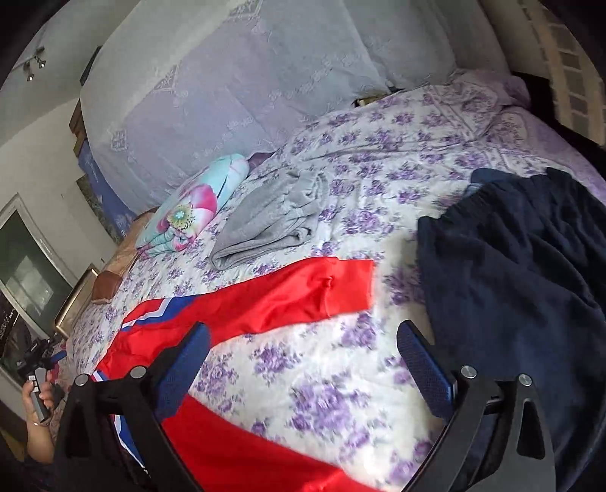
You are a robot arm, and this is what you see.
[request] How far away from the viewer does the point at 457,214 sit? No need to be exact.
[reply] 23 centimetres
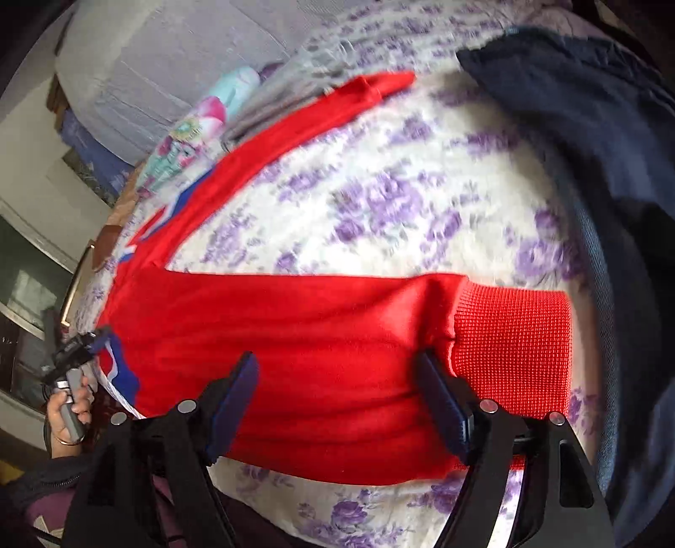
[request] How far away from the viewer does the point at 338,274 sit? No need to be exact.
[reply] 15 centimetres
